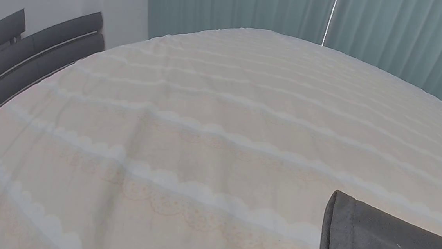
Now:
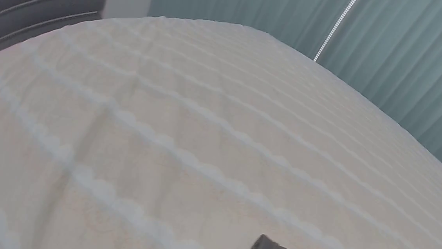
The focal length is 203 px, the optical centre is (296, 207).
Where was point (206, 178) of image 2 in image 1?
[263, 154]
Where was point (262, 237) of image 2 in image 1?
[336, 192]
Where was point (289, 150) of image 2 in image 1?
[332, 122]
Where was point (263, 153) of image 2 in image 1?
[309, 127]
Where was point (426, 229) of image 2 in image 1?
out of view
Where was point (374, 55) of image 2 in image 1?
[379, 27]
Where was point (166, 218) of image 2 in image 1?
[235, 192]
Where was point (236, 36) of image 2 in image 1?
[243, 37]
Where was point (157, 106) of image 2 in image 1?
[196, 102]
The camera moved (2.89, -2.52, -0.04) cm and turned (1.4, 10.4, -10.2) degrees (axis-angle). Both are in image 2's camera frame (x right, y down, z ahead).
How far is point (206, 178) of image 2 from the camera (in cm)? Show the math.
Same point in image 1: (263, 154)
Lens distortion: too large to triangulate
Depth ≈ 17.5 cm
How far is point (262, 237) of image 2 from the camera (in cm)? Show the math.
Same point in image 1: (336, 192)
Lens distortion: small
Corrected for the turn = (336, 192) rotated by (-1.4, -10.4, 10.2) degrees = (300, 201)
Parallax in x = 300 − 262 = 38 px
Pixels from centre = 300 − 296 = 4 px
Depth = (focal length × move right − pixels from centre × move ahead) ÷ parallax = (203 × 2.89 − 4 × (-0.04)) ÷ 38 = (586.67 − (-0.16)) ÷ 38 = 586.83 ÷ 38 = 15.4 cm
